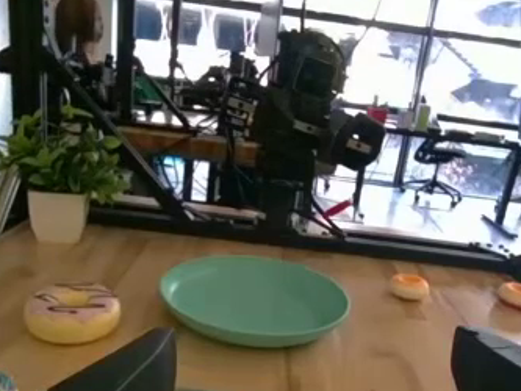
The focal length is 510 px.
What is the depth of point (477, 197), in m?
4.470
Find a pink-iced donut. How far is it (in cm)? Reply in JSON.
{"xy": [72, 310], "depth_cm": 43.7}
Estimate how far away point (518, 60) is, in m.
4.018
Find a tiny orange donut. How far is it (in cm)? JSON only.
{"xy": [518, 294], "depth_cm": 64.6}
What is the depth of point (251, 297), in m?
0.568
